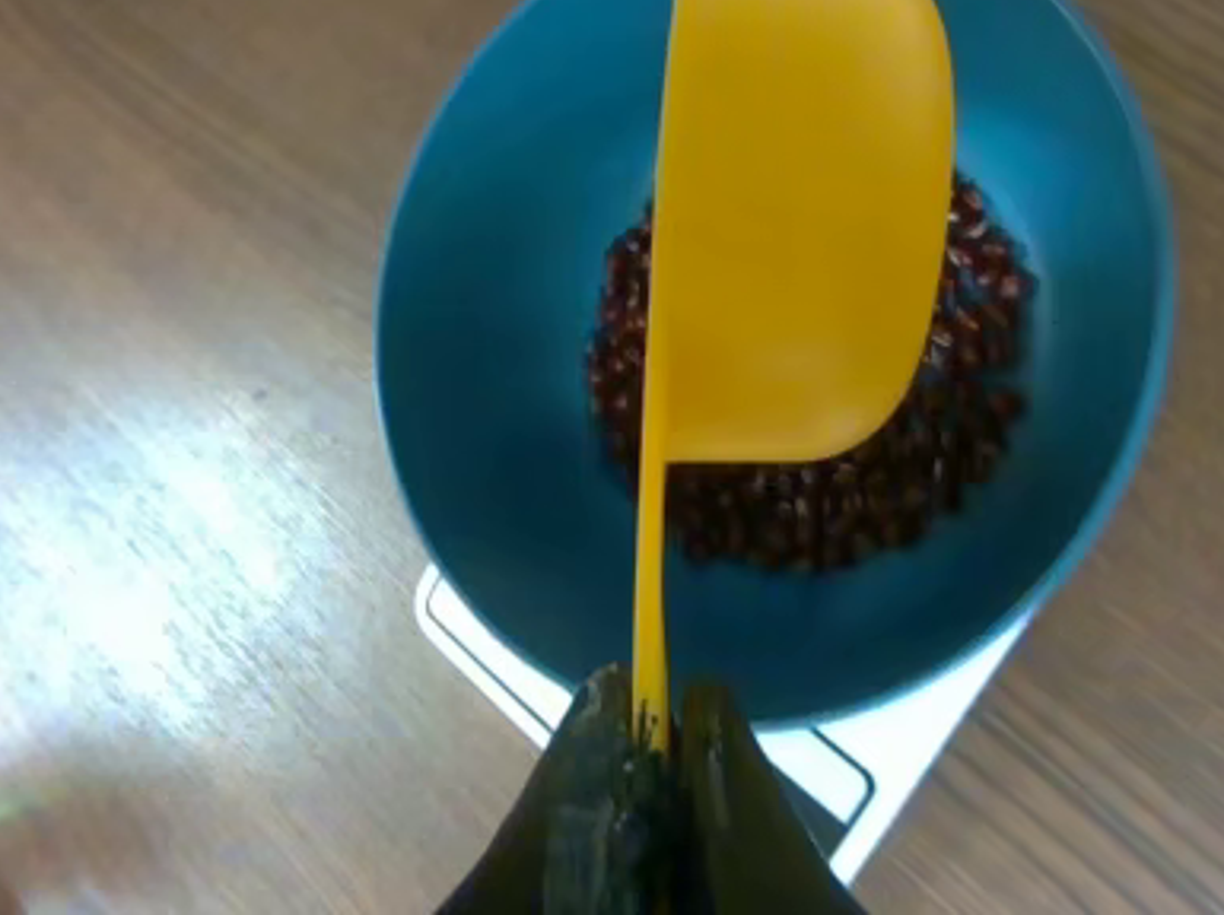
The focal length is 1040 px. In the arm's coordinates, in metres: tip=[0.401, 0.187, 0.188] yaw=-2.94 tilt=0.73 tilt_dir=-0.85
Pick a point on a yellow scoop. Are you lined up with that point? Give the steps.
Yellow scoop: at (809, 74)
Spot straight below the gripper: (922, 619)
Gap right in the image ≈ 0.013 m (measured parallel to the ground, though from here the point appears left of the landing spot)
Gap up in the image ≈ 0.064 m
Image right, in the arm's axes = (cos(yaw), sin(yaw)) = (cos(-2.94), sin(-2.94)) = (-0.980, -0.200)
Image up, in the arm's axes = (-sin(yaw), cos(yaw)) = (0.200, -0.980)
Move = gap right · image right + gap up · image up = 0.013 · (-0.980, -0.200) + 0.064 · (0.200, -0.980) = (0.000, -0.065) m
Target = tip + move = (0.401, 0.187) + (0.000, -0.065) = (0.401, 0.122) m
Distance to move = √(0.000² + (-0.065)²) = 0.065 m
Lined up (within 0.02 m)? 0.065 ≥ 0.02, so no
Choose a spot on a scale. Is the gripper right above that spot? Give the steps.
Scale: at (850, 760)
Spot straight below the gripper: (922, 619)
Gap right in the image ≈ -0.030 m
Gap up in the image ≈ -0.039 m
Image right, in the arm's axes = (cos(yaw), sin(yaw)) = (cos(-2.94), sin(-2.94)) = (-0.980, -0.200)
Image up, in the arm's axes = (-sin(yaw), cos(yaw)) = (0.200, -0.980)
Move = gap right · image right + gap up · image up = -0.030 · (-0.980, -0.200) + (-0.039) · (0.200, -0.980) = (0.022, 0.044) m
Target = tip + move = (0.401, 0.187) + (0.022, 0.044) = (0.423, 0.231) m
Distance to move = √(0.022² + 0.044²) = 0.049 m
Lined up (within 0.02 m)? 0.049 ≥ 0.02, so no
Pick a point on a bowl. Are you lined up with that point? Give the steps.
Bowl: at (532, 169)
Spot straight below the gripper: (922, 619)
Gap right in the image ≈ -0.094 m
Gap up in the image ≈ 0.108 m
Image right, in the arm's axes = (cos(yaw), sin(yaw)) = (cos(-2.94), sin(-2.94)) = (-0.980, -0.200)
Image up, in the arm's axes = (-sin(yaw), cos(yaw)) = (0.200, -0.980)
Move = gap right · image right + gap up · image up = -0.094 · (-0.980, -0.200) + 0.108 · (0.200, -0.980) = (0.114, -0.087) m
Target = tip + move = (0.401, 0.187) + (0.114, -0.087) = (0.515, 0.100) m
Distance to move = √(0.114² + (-0.087)²) = 0.143 m
Lined up (within 0.02 m)? 0.143 ≥ 0.02, so no
